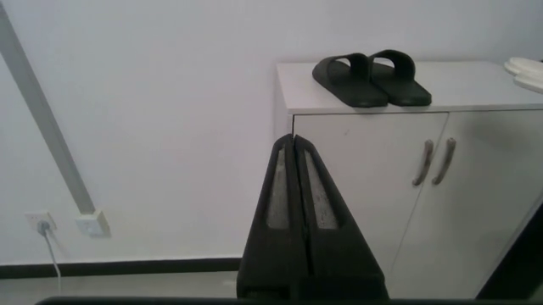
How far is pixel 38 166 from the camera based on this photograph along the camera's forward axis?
71.8 cm

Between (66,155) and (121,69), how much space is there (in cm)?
28.5

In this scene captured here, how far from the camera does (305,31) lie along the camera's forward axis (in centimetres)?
60.4

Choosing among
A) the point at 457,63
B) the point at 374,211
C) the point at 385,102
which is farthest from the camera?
the point at 457,63

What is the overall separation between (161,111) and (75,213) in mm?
437

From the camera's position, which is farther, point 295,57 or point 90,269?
point 90,269

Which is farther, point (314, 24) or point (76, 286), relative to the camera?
point (76, 286)

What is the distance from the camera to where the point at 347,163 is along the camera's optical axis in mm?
448

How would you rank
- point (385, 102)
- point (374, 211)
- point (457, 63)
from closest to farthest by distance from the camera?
point (385, 102) < point (374, 211) < point (457, 63)

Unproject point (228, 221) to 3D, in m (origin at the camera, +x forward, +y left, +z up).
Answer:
(0.856, 0.127, -0.200)

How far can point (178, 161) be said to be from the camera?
735 millimetres

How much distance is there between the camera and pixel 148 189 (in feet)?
2.542

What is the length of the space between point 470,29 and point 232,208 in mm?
763

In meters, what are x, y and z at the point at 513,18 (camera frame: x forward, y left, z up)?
(0.627, -0.566, 0.323)

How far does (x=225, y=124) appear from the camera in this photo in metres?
0.690

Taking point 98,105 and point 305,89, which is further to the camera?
point 98,105

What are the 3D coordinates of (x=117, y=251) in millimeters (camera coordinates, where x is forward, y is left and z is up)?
(894, 497, -307)

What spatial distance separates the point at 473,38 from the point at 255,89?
1.745 ft

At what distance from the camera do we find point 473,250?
1.969 ft

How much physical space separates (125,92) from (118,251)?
548 millimetres

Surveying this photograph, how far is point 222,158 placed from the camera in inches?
29.02

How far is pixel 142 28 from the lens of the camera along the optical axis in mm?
575

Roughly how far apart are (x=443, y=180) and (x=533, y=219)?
0.769 feet
